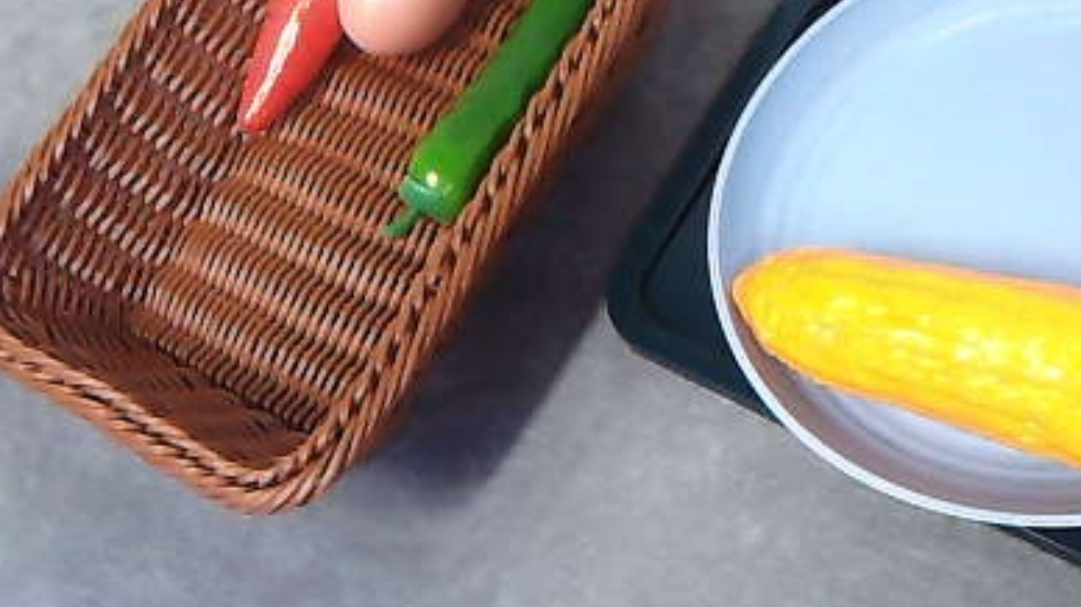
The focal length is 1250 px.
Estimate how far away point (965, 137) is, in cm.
40.6
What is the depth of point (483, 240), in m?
0.39
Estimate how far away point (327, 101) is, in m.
0.50
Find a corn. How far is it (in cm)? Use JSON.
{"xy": [1068, 374], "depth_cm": 32.6}
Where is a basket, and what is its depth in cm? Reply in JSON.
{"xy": [196, 279], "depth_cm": 48.7}
